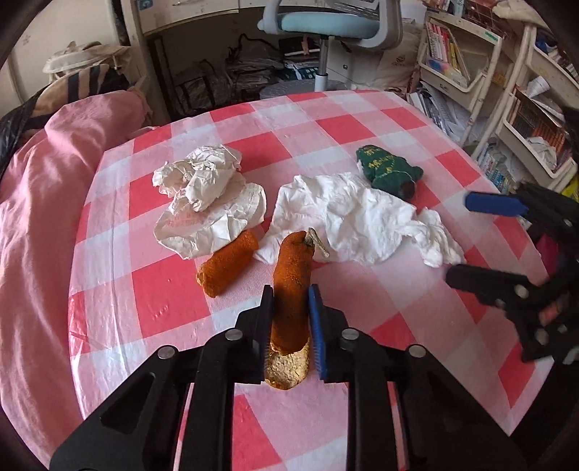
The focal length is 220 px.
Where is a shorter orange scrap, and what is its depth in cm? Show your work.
Pixel: (226, 266)
Edge pixels: (202, 288), (257, 237)
Span in the image = √((257 - 202)² + (288 - 237)²) = 75 px
Actual span ≈ 4.7 cm
Depth = focal length · actual span / span in the image = 220 · 4.7 / 75 = 13.8 cm
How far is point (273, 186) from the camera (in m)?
0.185
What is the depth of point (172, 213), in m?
0.151
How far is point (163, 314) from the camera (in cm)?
12.7
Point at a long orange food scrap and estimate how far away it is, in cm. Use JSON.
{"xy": [291, 275], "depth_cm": 11.3}
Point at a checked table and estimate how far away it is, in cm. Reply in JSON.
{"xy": [325, 416], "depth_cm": 9.6}
